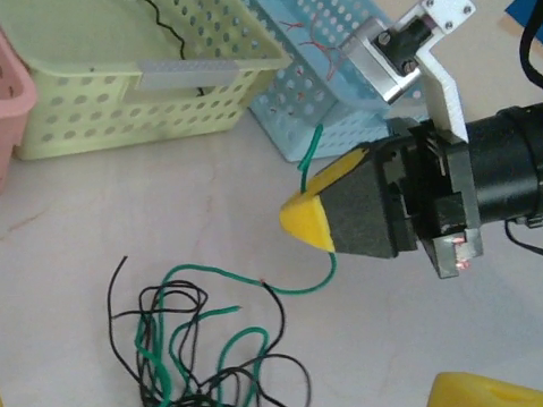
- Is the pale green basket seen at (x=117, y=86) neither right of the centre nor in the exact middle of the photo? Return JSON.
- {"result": "yes"}
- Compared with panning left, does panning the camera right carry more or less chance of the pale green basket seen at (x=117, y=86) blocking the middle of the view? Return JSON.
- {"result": "less"}
